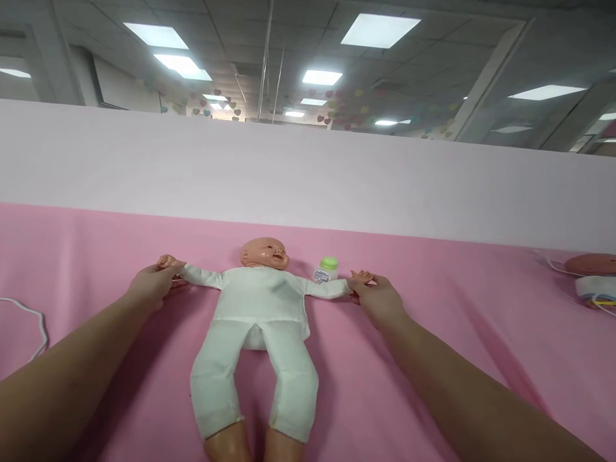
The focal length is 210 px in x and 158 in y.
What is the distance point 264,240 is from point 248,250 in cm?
5.2

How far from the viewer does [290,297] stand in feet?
1.32

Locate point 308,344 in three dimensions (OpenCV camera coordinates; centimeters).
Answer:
(-0.1, 26.0, 37.1)

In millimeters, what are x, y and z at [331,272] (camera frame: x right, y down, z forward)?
(51, 133, 524)

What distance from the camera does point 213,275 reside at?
1.443 ft

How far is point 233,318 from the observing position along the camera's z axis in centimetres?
32.1

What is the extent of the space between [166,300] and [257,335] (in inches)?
8.94

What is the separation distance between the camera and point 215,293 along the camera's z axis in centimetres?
43.1

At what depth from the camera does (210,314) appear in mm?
376

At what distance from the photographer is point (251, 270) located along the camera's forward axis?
44.1cm

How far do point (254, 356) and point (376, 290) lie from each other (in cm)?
26.9

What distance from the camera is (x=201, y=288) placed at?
0.44 m

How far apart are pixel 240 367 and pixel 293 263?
351 mm

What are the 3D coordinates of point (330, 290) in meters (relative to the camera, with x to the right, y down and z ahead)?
(0.044, 0.174, 0.477)

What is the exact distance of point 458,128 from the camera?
2.25 meters

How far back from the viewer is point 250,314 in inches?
13.25

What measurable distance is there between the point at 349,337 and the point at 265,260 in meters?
0.24

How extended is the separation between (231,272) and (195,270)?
0.08m
